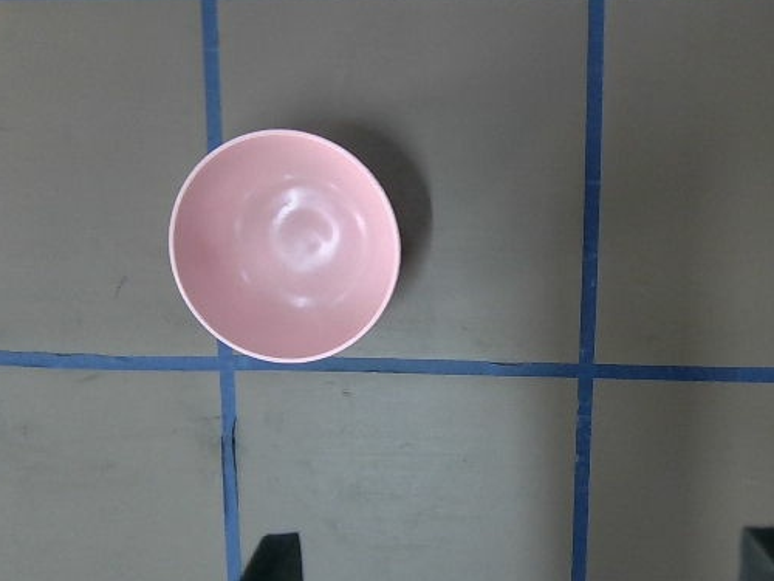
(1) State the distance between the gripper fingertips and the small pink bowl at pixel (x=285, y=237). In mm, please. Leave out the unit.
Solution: 336
